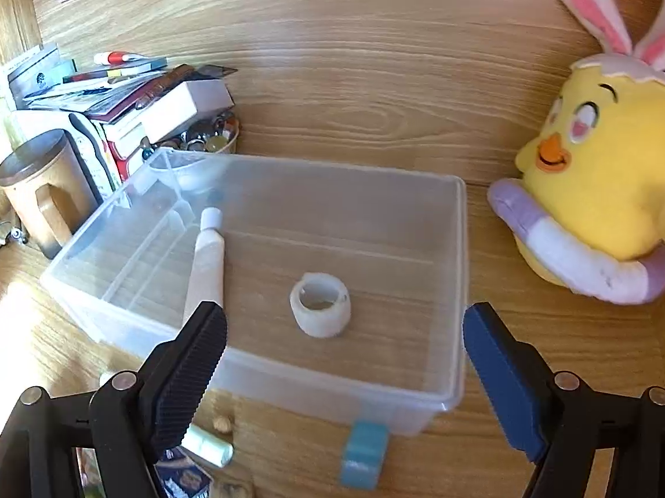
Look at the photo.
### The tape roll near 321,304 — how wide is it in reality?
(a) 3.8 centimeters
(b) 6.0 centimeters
a

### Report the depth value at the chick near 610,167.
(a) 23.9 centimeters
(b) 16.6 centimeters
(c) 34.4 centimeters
b

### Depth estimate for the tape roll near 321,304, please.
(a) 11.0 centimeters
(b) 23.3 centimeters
b

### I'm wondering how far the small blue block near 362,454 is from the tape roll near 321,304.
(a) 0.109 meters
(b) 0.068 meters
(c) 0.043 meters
a

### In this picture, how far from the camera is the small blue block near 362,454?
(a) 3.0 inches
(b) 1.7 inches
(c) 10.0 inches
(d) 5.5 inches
d

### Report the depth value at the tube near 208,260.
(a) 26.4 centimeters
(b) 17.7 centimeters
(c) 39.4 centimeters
a

